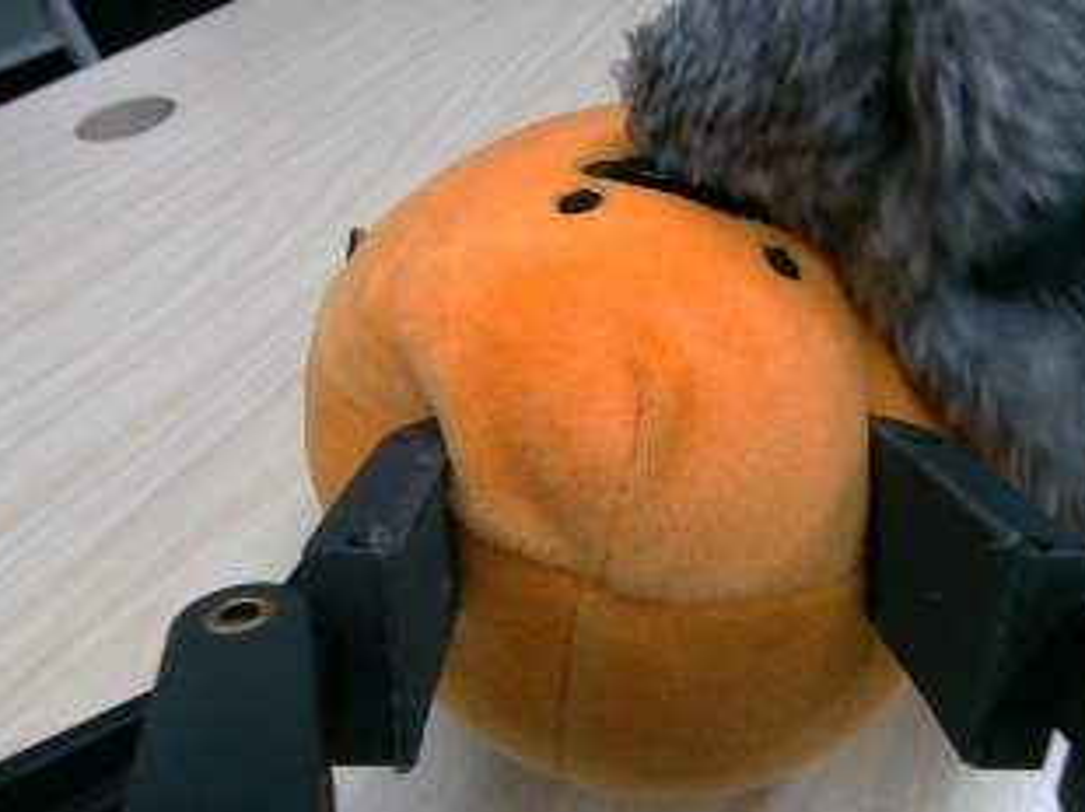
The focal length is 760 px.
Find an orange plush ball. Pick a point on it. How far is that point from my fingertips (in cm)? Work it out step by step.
Where the fingertips would meet: pixel (656, 470), depth: about 11.4 cm
Orange plush ball: pixel (617, 474), depth: about 7.9 cm
Ahead = object depth - fingertip depth = 7.9 - 11.4 = -3.5 cm
Right of the fingertips: about -0.7 cm
Down from the fingertips: about -0.2 cm
Straight-line distance = sqrt(ahead^2 + right^2 + down^2) = sqrt((-3.5)^2 + (-0.7)^2 + (-0.2)^2) = 3.6 cm
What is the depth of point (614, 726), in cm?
8.6
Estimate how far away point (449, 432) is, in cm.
8.4
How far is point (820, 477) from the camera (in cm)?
8.3
